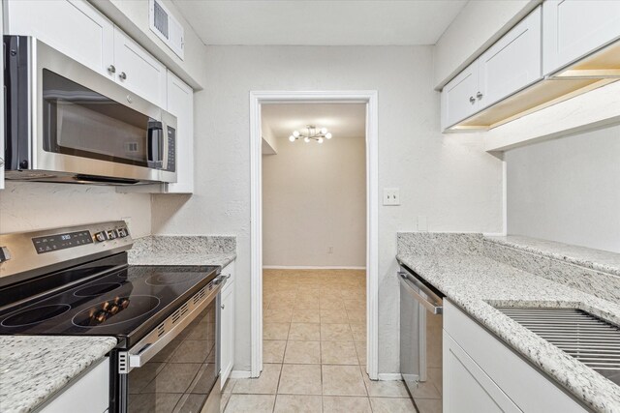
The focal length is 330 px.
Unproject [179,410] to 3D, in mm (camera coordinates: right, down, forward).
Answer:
(-511, 802, 1309)

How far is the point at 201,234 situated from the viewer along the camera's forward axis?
2348 millimetres

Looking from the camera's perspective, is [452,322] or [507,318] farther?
[452,322]

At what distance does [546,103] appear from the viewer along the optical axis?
1671mm

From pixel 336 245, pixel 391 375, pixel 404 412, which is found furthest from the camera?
pixel 336 245

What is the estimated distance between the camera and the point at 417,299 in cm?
180

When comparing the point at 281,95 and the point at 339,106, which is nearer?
the point at 281,95

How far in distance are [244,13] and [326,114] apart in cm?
243

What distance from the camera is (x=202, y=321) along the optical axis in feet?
5.27

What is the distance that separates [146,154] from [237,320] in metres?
1.33

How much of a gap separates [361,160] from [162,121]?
446cm

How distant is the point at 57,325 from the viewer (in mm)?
1015

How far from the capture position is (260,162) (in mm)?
2387

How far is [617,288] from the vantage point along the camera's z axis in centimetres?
120

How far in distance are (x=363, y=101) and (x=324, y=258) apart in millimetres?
3929

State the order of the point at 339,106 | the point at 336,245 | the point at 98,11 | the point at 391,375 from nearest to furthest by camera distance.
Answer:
the point at 98,11 → the point at 391,375 → the point at 339,106 → the point at 336,245

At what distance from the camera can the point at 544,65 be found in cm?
128

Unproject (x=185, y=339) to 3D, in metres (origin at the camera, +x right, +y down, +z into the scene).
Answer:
(-0.52, 0.56, 1.40)

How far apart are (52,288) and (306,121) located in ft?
12.5

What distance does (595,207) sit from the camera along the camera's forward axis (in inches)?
58.9

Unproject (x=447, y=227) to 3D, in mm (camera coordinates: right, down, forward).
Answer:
(942, 147, 2293)

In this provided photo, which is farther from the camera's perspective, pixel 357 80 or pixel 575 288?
pixel 357 80

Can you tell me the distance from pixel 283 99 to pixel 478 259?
65.1 inches
